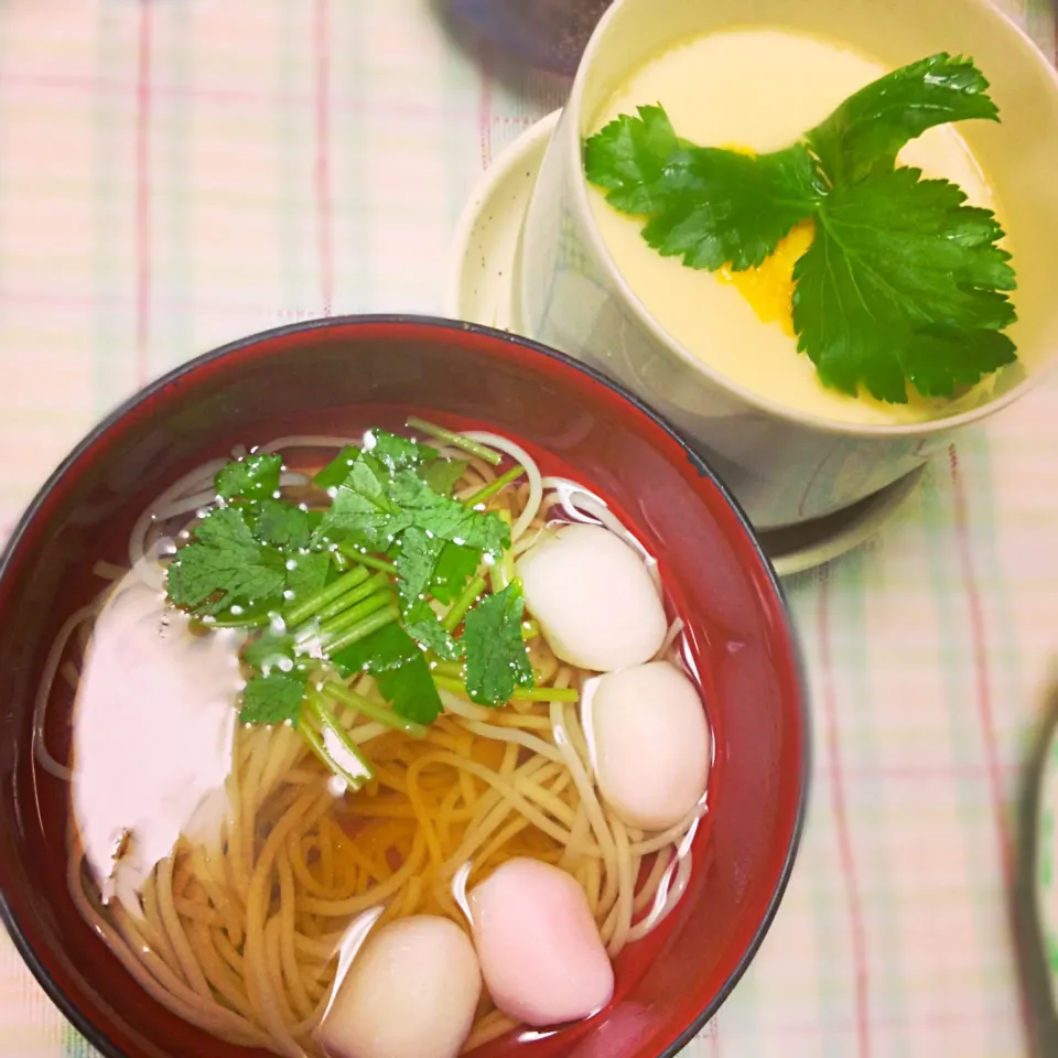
Estimate depth: the ceramic saucer. I need it in mm.
=> 287
Distance of the mitsuba leaf garnish at <865, 223> from the lens (mm)?
=> 244
How long would a straight line from the steamed egg custard at <803, 204> to the mitsuba leaf garnish at <865, 223> be (mm)?
=> 10
Quick check: how far is the white fish cake ball at <650, 743> from the green herb leaf at <702, 191> (mm)?
=> 93
How far from the camera would you say the green herb leaf at <702, 191> is (mm)?
=> 243
Please report the distance between the lens and the white fish cake ball at <650, 743>. I need it in mm.
=> 271
The point at <677, 44> is how far from the camera (mm)?
=> 260
Say the depth of the point at <525, 878>. I need it in mm.
=> 268
